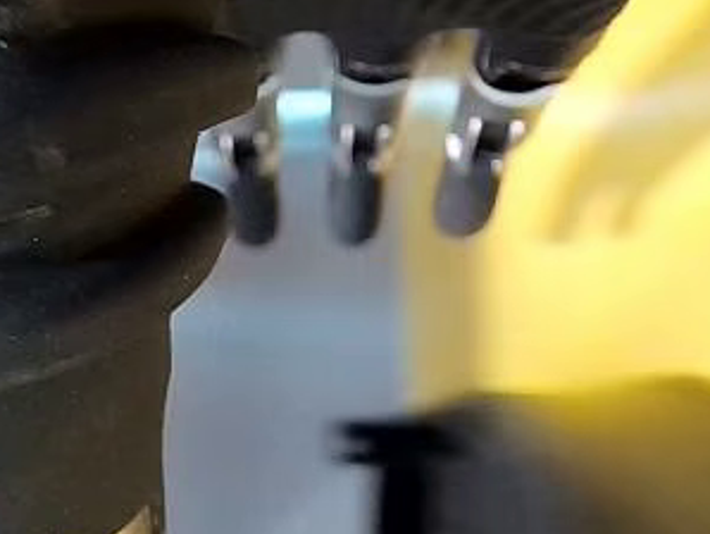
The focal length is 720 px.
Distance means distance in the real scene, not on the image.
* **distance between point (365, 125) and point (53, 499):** 11.4 centimetres
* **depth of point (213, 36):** 6.4 centimetres
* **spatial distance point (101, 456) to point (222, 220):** 2.6 centimetres
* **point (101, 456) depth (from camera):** 6.6 centimetres
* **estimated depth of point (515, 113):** 15.0 centimetres
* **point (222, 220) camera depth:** 7.2 centimetres
